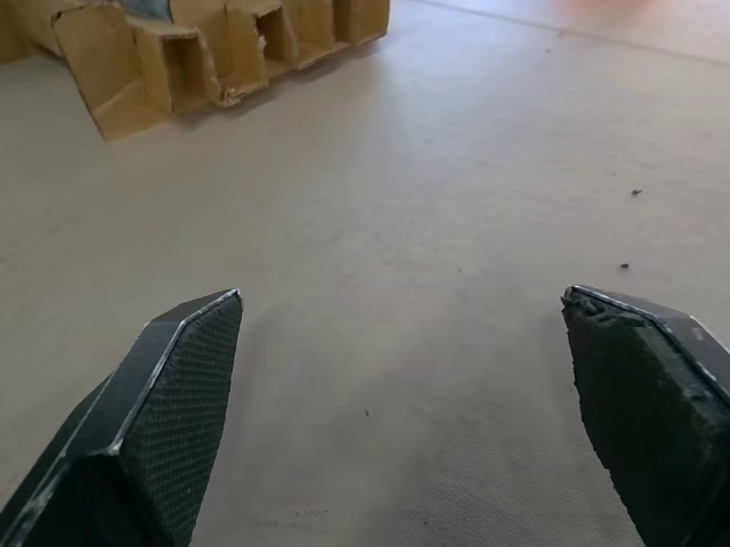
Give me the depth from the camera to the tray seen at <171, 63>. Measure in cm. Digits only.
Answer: 17.7
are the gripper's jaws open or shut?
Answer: open, with nothing between them
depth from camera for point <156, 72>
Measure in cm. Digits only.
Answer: 17.3
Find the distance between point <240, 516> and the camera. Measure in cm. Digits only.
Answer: 8.5
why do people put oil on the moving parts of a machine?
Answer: oil cuts down friction so the parts move smoothly and wear out more slowly.
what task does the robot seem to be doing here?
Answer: it's not clear, but the gripper is empty over a mostly bare surface, so it may be about to reach for something.
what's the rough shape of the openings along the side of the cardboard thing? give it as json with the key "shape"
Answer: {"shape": "rectangular"}
